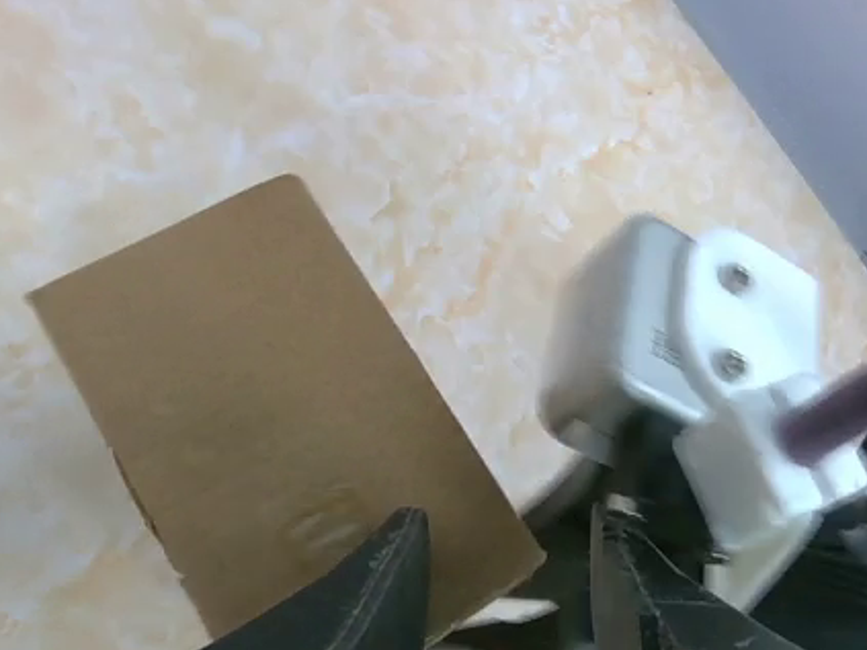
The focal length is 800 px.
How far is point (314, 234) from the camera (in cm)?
17.3
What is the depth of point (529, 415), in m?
0.410
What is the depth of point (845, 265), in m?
0.572
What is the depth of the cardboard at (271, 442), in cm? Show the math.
Actual span ≈ 6.2 cm
Edge pixels: (146, 515), (416, 360)
Span in the image = √((416 - 146)² + (515 - 360)²) = 311 px
Depth = focal length · actual span / span in the image = 800 · 6.2 / 311 = 15.9 cm
